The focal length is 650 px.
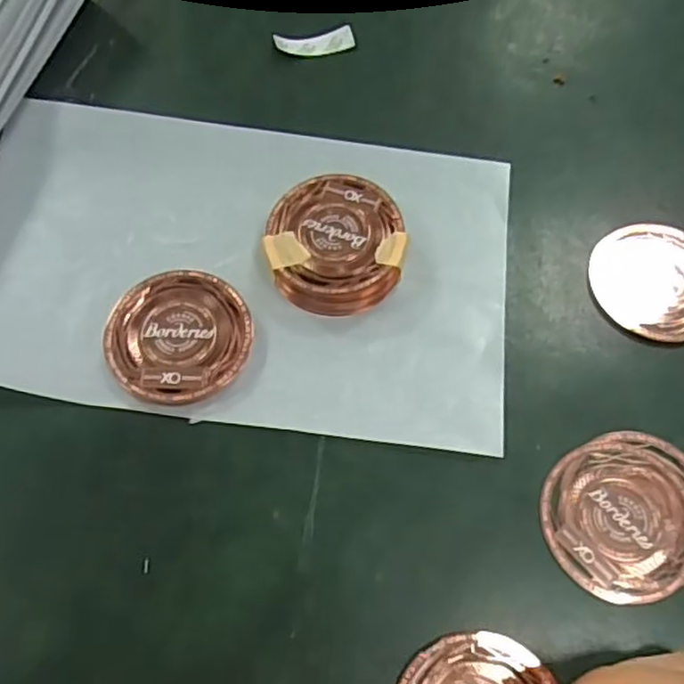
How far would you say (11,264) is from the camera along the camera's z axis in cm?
29.3

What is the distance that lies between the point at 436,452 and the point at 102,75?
26.3 cm

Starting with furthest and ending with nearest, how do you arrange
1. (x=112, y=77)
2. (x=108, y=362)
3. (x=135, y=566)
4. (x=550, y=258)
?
1. (x=112, y=77)
2. (x=550, y=258)
3. (x=108, y=362)
4. (x=135, y=566)

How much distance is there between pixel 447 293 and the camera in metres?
0.30

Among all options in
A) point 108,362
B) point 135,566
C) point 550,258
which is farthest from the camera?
point 550,258

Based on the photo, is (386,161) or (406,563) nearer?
(406,563)

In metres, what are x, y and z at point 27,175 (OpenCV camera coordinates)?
(-0.151, -0.080, 0.313)

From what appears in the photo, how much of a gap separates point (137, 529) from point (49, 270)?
0.12 meters

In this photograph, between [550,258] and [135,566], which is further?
[550,258]

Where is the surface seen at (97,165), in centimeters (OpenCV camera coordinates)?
(-11.8, -8.5, 31.5)

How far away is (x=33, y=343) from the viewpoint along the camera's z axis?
0.28m

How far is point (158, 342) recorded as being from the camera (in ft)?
0.90

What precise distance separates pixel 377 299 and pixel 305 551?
0.11 m

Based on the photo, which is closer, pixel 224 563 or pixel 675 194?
pixel 224 563

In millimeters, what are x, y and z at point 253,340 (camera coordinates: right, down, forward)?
(-38, -1, 282)

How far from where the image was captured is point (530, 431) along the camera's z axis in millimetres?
271

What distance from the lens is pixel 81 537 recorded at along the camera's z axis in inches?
9.74

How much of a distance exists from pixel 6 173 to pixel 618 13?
334 mm

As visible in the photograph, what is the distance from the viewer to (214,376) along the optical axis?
271 millimetres

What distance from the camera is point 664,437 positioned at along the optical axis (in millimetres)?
272

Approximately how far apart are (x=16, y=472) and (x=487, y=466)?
0.612ft

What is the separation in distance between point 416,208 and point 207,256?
0.336 feet

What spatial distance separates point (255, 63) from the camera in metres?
0.35
